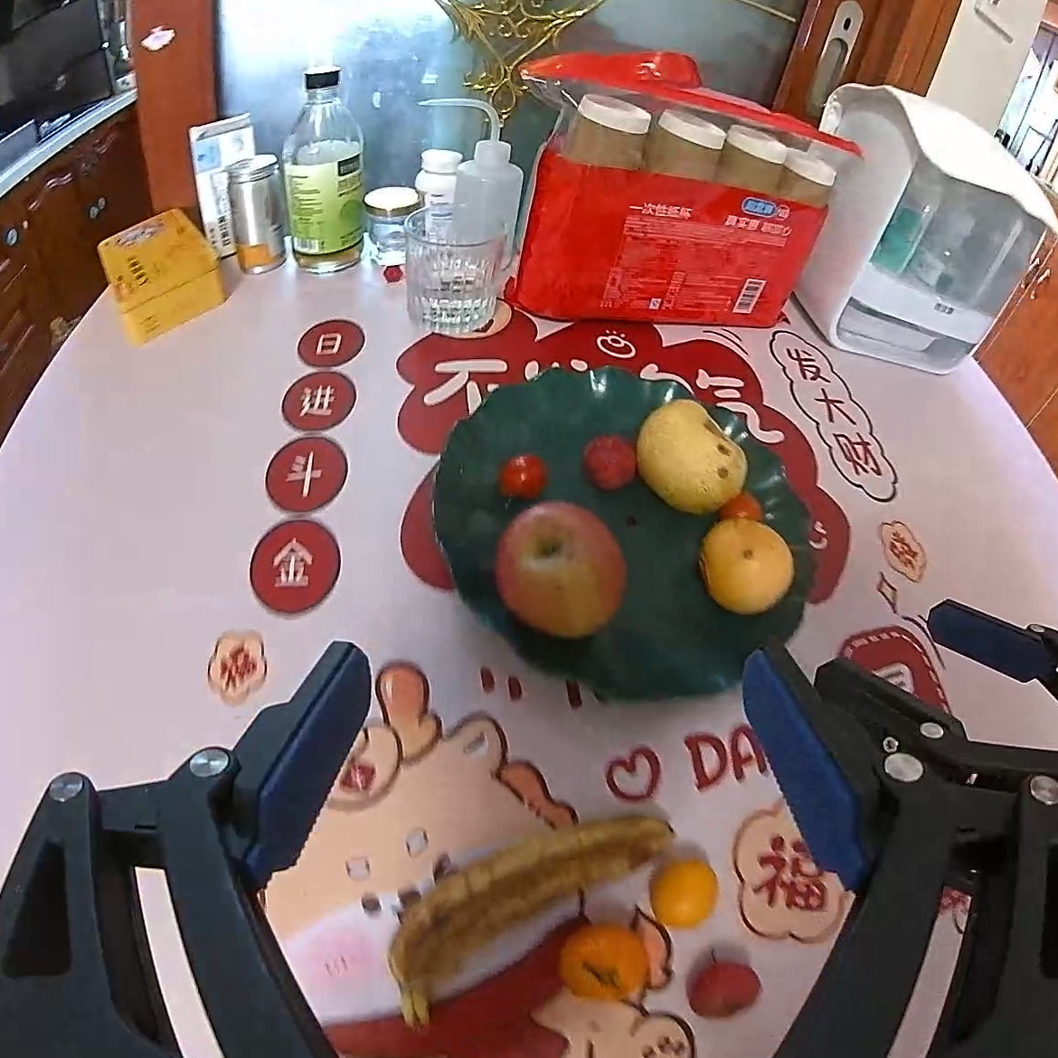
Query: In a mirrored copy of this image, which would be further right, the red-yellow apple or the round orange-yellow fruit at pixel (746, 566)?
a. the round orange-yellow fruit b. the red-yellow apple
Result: b
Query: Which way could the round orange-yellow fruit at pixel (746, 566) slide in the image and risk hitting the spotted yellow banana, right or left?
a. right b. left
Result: b
